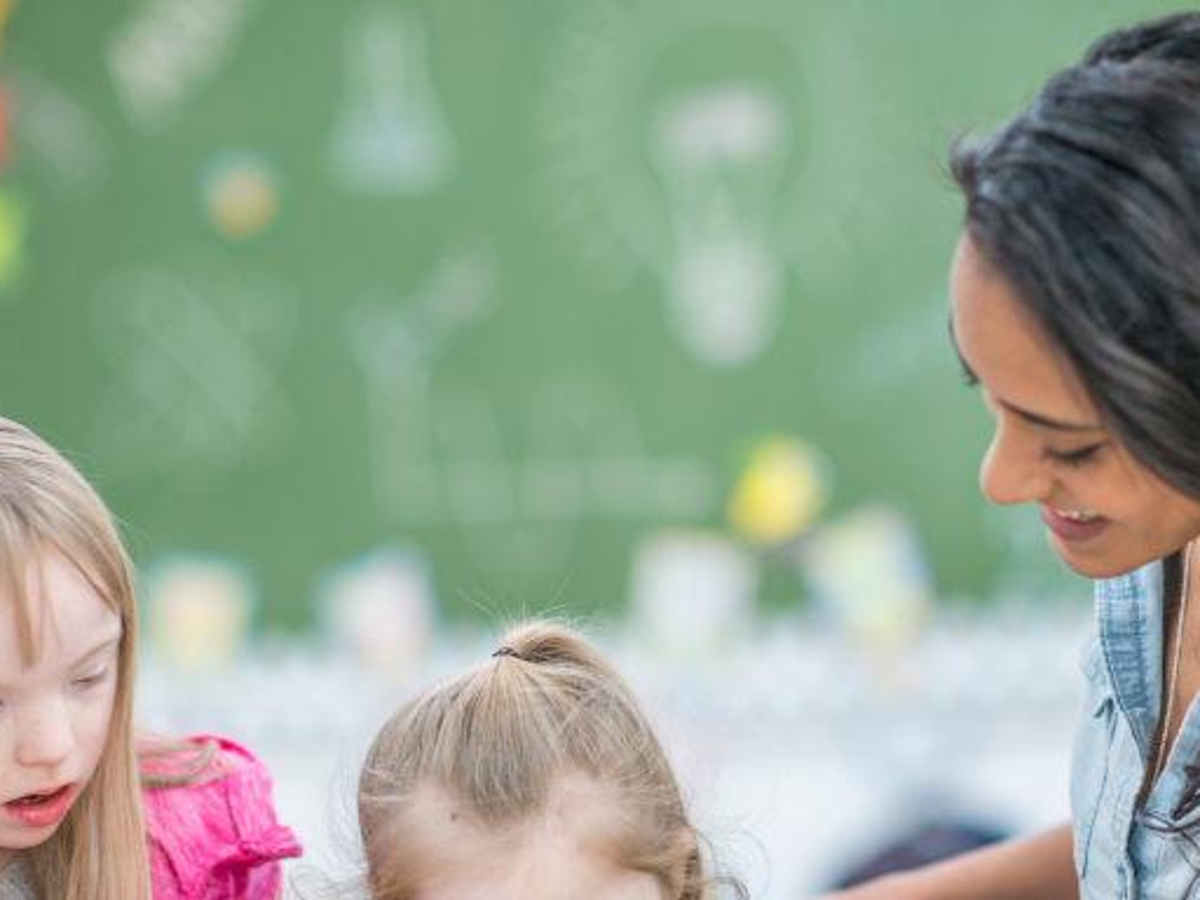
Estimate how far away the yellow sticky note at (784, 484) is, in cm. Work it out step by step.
Edge pixels: (806, 441), (755, 542)
Real size ≈ 9.2 cm
Apparent size = sqrt((806 - 755)^2 + (542 - 441)^2) = 113 px
Focal length ≈ 4560 px
Depth = focal length * real size / apparent size = 4560 * 9.2 / 113 = 371.3 cm
